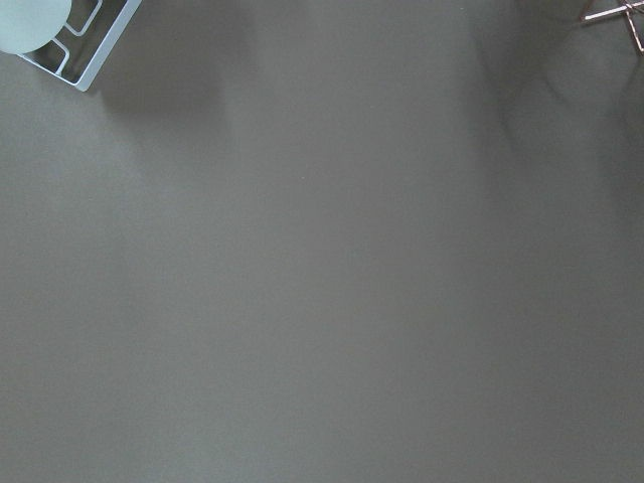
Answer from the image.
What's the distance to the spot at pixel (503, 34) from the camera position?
approximately 400 mm

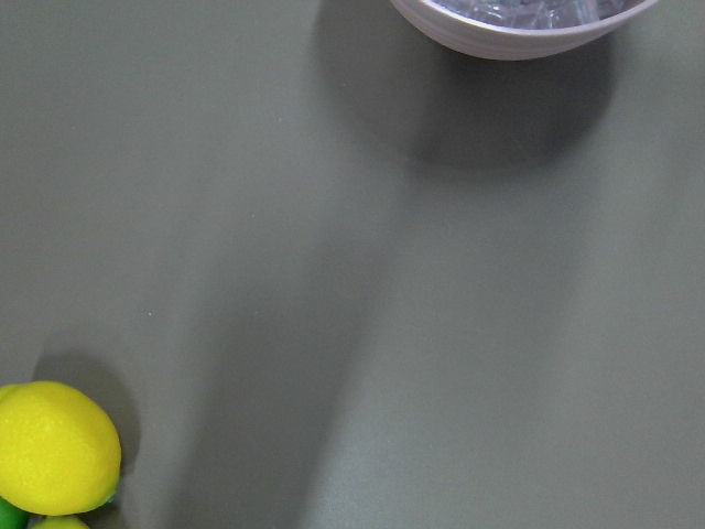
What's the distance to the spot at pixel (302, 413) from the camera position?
approximately 340 mm

